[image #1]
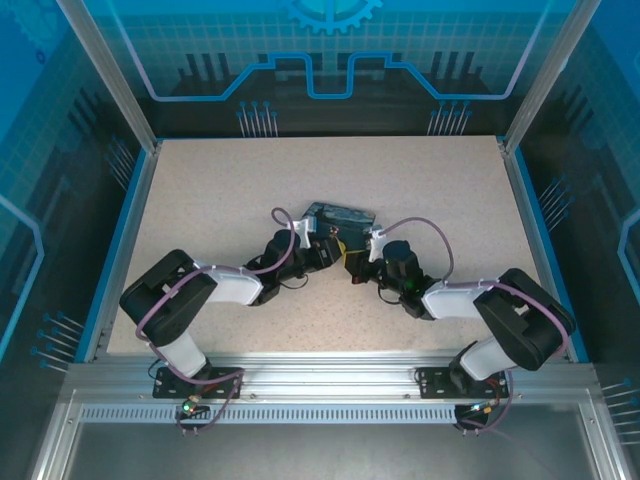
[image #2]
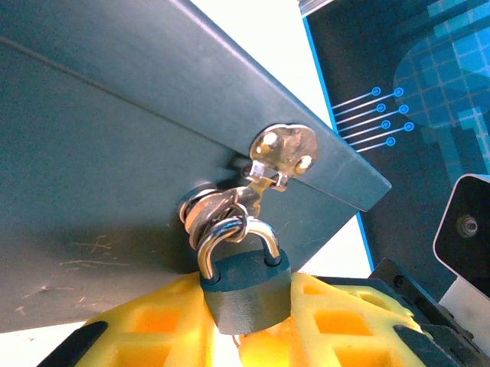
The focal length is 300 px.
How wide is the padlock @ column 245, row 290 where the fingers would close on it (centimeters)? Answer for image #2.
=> I'd estimate 2.4 cm.
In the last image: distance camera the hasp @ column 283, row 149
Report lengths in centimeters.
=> It's roughly 6.9 cm from the lens.
